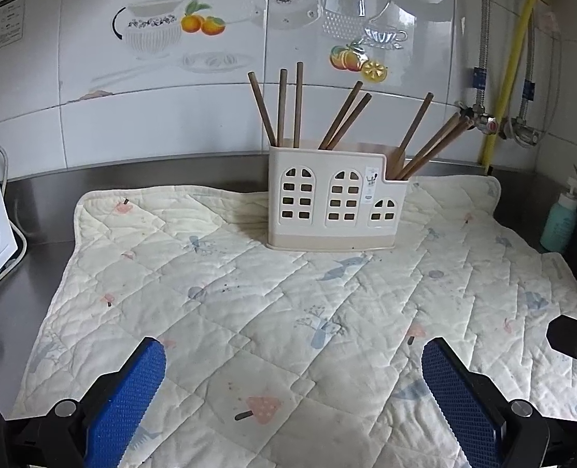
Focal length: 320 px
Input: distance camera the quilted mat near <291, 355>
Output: 27.2 centimetres, roughly.
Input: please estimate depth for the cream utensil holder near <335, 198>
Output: Approximately 41.2 centimetres.
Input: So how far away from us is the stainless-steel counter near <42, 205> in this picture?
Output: Around 43.0 centimetres.
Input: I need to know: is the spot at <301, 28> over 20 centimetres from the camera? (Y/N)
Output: Y.
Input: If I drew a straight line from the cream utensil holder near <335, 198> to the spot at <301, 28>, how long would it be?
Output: roughly 26.5 centimetres
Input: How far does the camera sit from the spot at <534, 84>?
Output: Somewhere near 43.9 centimetres.
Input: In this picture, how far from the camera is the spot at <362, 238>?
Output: Somewhere near 44.5 centimetres.
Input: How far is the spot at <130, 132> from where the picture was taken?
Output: The camera is 43.1 centimetres from the spot at <130, 132>.
